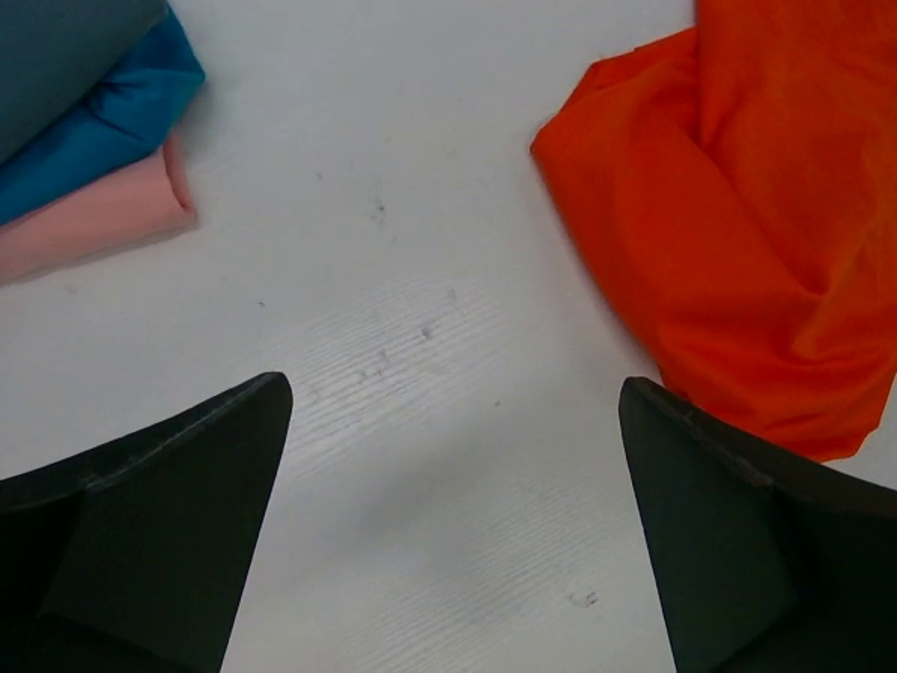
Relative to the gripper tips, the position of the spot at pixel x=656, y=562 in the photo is lower.
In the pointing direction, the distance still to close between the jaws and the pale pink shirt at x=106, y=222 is 17 centimeters.
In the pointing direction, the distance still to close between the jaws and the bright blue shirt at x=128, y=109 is 20 centimeters.
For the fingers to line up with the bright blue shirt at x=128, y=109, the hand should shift 18 centimeters to the left.
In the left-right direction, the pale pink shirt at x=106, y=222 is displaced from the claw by 20 centimeters to the left.
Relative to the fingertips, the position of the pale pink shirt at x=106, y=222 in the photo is higher.
